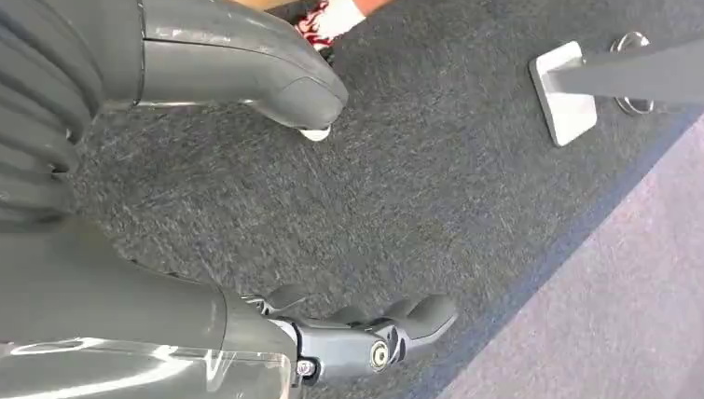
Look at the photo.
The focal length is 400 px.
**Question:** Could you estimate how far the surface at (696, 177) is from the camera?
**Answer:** Approx. 2.145 meters.

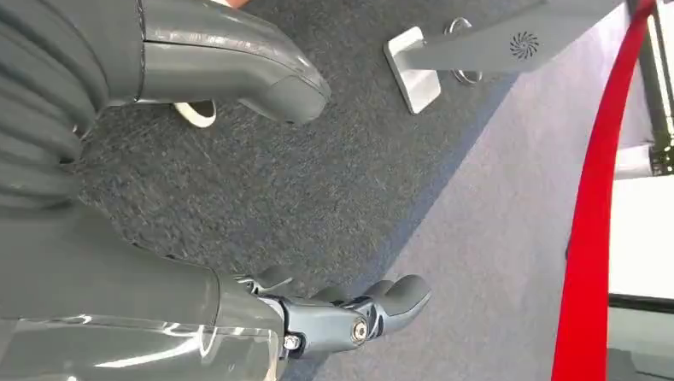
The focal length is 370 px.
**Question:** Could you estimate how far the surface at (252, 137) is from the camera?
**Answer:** Approx. 1.129 meters.

